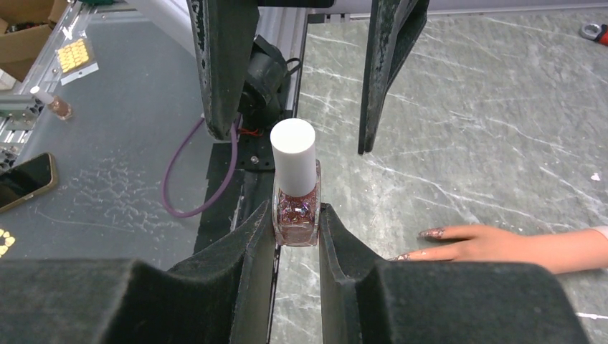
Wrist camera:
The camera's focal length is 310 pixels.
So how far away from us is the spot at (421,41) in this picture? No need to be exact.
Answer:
Around 57 cm
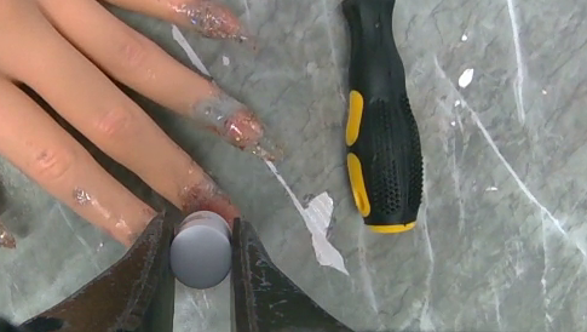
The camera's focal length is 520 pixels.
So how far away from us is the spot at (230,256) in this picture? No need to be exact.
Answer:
Around 12 cm
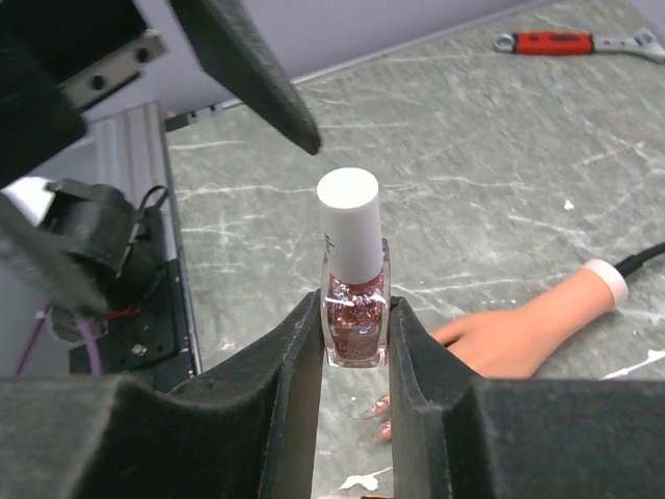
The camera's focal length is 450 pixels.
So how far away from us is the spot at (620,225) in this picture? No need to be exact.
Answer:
Around 46 cm
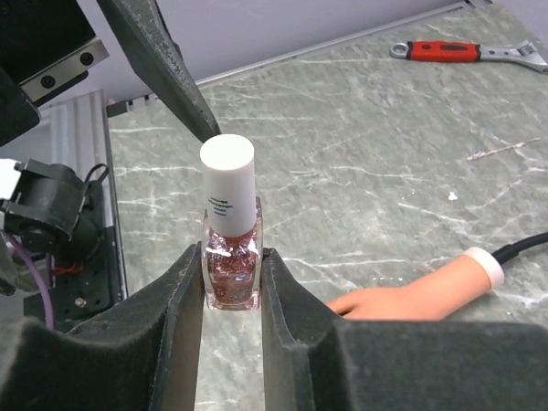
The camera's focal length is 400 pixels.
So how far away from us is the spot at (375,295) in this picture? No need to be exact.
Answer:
Around 44 cm
